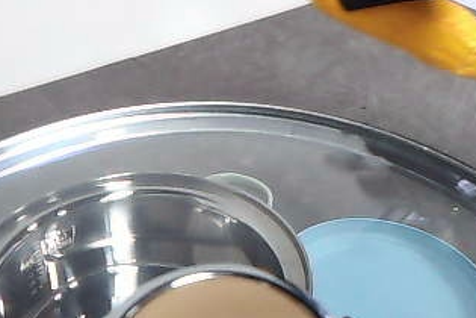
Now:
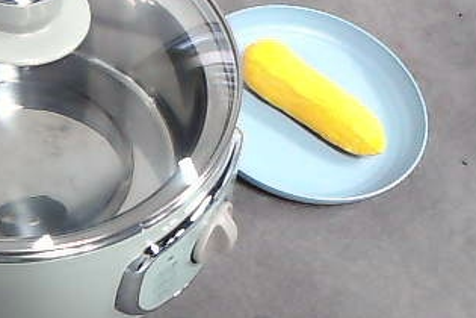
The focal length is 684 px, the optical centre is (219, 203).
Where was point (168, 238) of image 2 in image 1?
out of view
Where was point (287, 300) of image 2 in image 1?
out of view
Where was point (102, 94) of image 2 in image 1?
hidden
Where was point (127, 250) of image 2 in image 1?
out of view
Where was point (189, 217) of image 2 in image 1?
out of view
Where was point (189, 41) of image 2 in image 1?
[270, 250]
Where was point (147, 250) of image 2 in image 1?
out of view
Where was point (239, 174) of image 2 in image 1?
out of view
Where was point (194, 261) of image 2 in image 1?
out of view
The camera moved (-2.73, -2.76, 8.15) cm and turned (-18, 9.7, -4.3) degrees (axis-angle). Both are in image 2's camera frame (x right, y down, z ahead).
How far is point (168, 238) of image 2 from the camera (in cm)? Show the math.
Same point in image 1: out of view, so can't triangulate
Estimated depth ~ 34.8 cm
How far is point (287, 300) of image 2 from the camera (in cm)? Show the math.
Same point in image 1: out of view, so can't triangulate
Estimated depth ~ 47.1 cm
